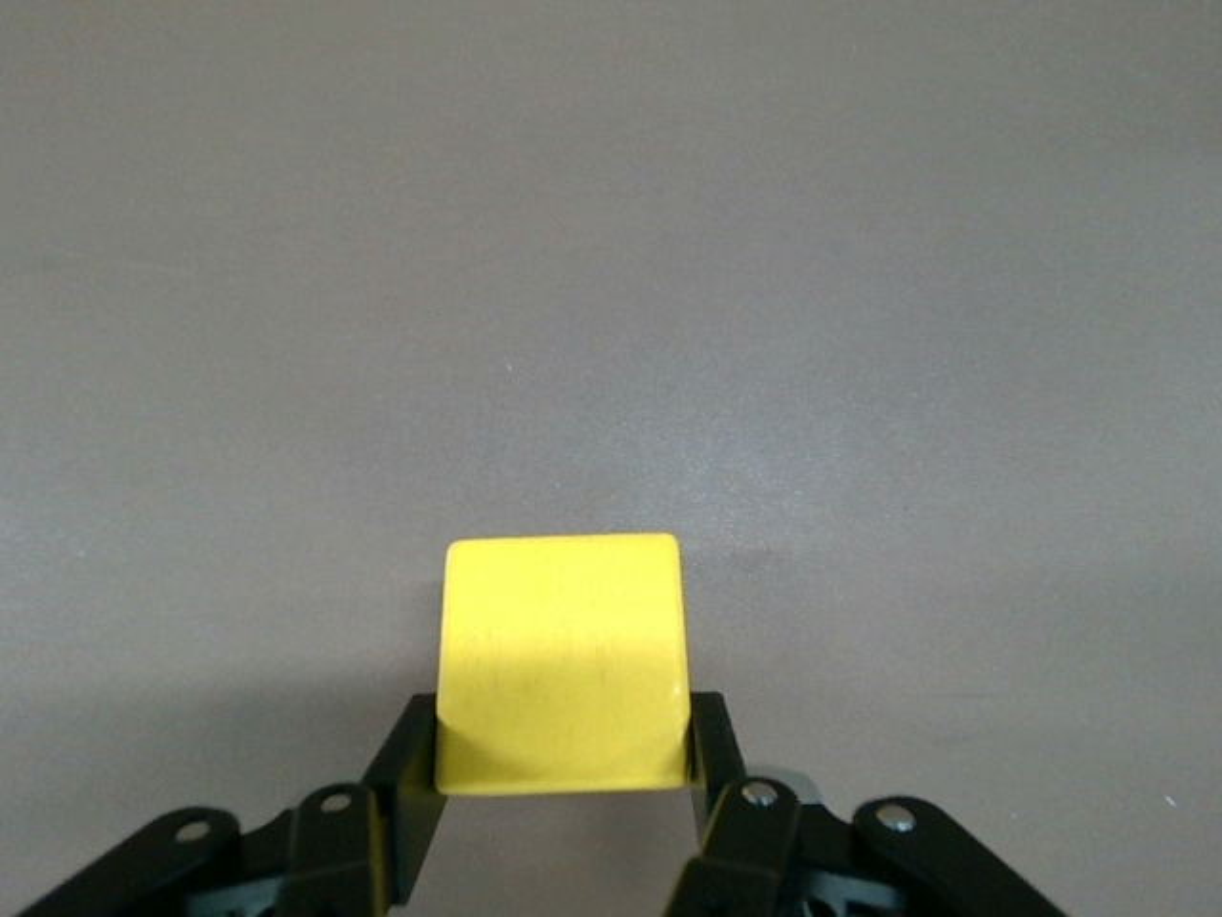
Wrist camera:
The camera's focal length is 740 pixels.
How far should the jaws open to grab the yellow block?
4.8 centimeters
